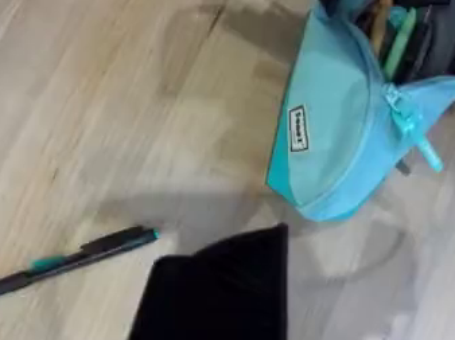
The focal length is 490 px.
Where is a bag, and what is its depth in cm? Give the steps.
Position in the image: (354, 120)
Edges: (292, 75), (454, 99)
Size in the image = √((454 - 292)² + (99 - 75)²) = 164 px
Real size ≈ 11.6 cm
Distance from the camera = focal length × real size / size in the image = 490 × 11.6 / 164 = 34.7 cm
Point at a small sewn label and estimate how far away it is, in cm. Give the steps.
Position in the image: (298, 125)
Edges: (297, 106), (299, 151)
Size in the image = √((299 - 297)² + (151 - 106)²) = 45 px
Real size ≈ 3.2 cm
Distance from the camera = focal length × real size / size in the image = 490 × 3.2 / 45 = 34.8 cm
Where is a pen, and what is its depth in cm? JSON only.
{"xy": [115, 243], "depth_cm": 36.2}
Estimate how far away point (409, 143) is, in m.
0.34
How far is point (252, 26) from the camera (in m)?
0.40
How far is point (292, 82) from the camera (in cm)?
35.6
